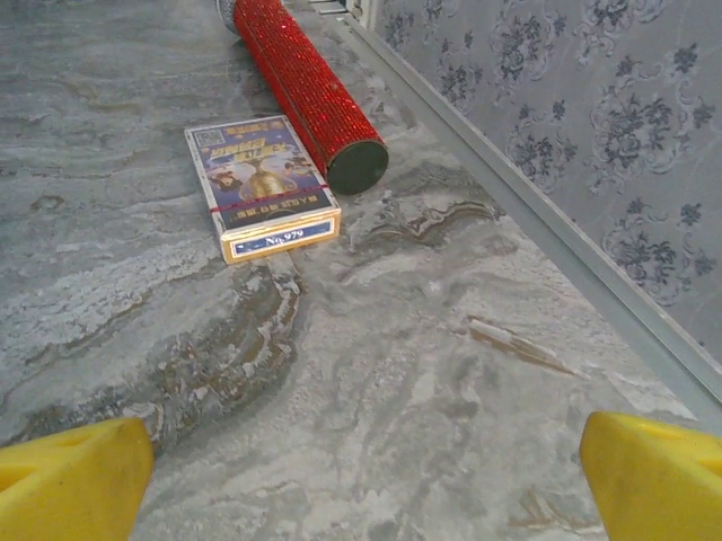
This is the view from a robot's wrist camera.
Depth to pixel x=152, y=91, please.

29.8 centimeters.

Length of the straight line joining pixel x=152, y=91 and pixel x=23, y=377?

20.9 centimeters.

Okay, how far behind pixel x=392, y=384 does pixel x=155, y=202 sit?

5.1 centimeters.

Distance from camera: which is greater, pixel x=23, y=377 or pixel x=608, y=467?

Pixel x=23, y=377.

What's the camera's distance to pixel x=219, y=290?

20.3 centimeters.

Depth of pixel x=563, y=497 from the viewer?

16.2 centimeters.

